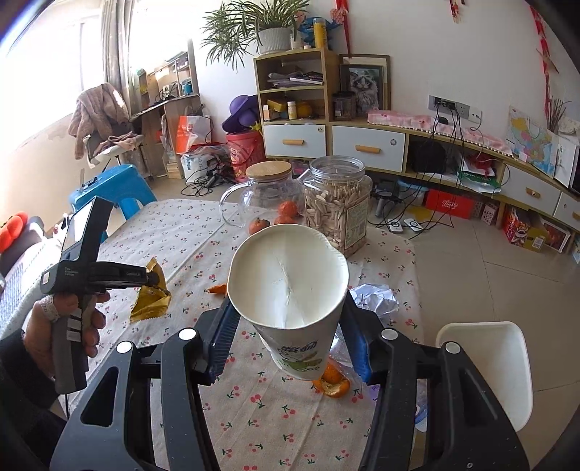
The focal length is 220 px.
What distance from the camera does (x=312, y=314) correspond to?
8.3cm

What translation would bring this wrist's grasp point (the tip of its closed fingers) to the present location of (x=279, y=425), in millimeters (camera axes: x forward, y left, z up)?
(41, 12, -159)

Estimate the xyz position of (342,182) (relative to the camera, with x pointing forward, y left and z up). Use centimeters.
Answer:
(29.8, -7.2, 7.5)

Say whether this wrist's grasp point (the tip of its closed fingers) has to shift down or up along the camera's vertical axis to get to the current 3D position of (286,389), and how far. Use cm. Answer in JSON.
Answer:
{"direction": "down", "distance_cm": 13.2}

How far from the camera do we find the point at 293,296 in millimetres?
90

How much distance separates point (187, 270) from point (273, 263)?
0.324 metres

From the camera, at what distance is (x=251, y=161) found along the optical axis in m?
1.369

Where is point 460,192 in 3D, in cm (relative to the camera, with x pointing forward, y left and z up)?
(91.2, -89.4, 23.4)

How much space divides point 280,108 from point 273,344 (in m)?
1.250

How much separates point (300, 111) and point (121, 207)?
106.4cm

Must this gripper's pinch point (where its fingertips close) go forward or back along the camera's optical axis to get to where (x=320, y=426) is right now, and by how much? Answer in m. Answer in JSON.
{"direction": "forward", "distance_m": 0.036}

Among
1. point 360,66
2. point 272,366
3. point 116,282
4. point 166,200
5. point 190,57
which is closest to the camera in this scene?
point 116,282

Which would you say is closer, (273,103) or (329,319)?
(329,319)

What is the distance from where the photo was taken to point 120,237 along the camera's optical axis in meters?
0.483

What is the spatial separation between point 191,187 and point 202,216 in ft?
3.977

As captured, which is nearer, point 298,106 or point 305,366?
point 305,366

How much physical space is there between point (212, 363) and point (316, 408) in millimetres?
189

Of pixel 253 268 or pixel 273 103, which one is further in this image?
pixel 273 103

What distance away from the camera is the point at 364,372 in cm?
6.5

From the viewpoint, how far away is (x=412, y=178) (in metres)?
1.005

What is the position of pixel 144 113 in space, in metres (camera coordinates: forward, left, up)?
(1.533, 1.378, 1.167)

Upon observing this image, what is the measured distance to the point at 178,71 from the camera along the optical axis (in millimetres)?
1411

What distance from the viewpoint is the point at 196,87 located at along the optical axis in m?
1.461

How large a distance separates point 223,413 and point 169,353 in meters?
0.198

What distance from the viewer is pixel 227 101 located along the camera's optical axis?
4.706ft

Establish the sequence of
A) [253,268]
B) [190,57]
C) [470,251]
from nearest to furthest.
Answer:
1. [253,268]
2. [470,251]
3. [190,57]

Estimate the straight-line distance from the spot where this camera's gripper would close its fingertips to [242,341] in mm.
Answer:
175
